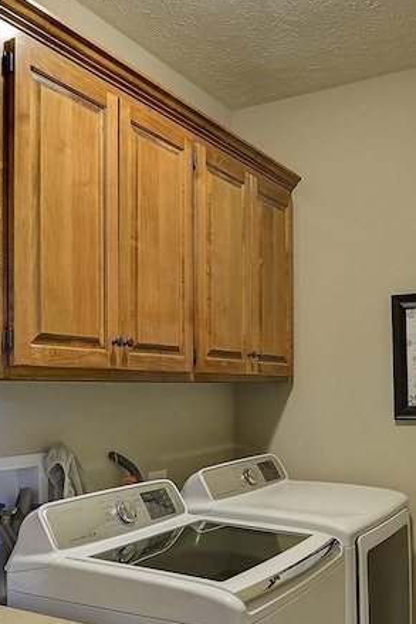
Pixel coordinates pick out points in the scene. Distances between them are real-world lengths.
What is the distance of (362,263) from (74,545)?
169 centimetres

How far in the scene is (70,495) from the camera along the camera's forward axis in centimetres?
198

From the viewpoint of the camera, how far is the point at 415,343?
2.62m

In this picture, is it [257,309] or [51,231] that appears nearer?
[51,231]

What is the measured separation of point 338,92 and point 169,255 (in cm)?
126

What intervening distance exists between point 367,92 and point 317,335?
1022mm

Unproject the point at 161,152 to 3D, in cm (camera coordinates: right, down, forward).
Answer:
(-14, -49, 218)

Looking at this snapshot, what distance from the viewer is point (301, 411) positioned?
2887mm

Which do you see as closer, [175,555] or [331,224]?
[175,555]

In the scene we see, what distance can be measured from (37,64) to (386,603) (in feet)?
6.43

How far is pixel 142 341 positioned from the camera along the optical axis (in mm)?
2010

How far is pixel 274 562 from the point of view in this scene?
1547 mm

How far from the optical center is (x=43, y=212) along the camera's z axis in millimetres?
1709

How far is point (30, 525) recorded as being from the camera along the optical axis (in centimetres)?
168

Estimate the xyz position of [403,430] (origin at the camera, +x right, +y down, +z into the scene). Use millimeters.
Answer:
(799, 487, 2619)

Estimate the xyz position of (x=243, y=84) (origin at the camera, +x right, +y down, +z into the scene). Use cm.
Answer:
(16, -94, 295)

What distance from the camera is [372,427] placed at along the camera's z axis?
2696 mm

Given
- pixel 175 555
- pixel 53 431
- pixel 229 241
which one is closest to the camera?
pixel 175 555

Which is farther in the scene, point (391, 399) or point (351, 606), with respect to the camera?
point (391, 399)

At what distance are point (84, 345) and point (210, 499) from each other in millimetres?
829

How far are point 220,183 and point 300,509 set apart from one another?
1.20 metres

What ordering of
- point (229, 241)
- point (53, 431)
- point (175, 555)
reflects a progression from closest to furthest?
point (175, 555)
point (53, 431)
point (229, 241)

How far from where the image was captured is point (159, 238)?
2.13 m
